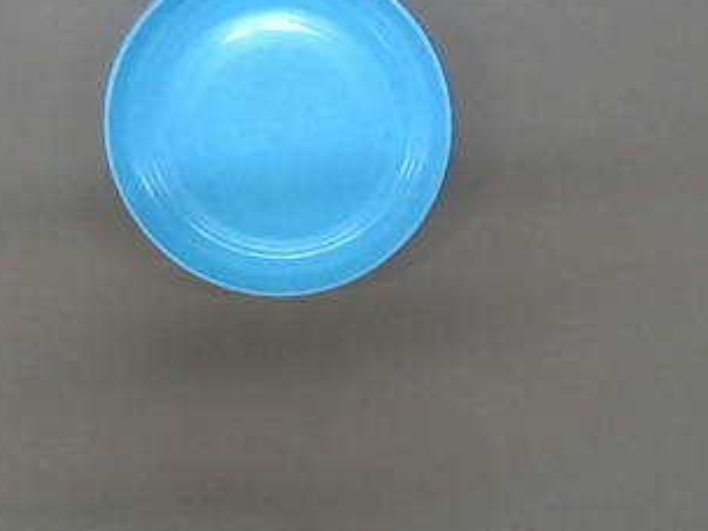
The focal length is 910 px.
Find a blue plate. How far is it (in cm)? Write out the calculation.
Pixel: (278, 112)
Edge pixels: (105, 124), (450, 124)
Size in pixels = 450 - 105 = 345 px
Physical size: about 19.6 cm
Depth = focal length * physical size / size in pixels = 910 * 19.6 / 345 = 51.7 cm
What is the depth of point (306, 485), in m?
0.595
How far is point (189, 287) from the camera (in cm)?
56.2
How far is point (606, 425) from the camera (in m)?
0.582
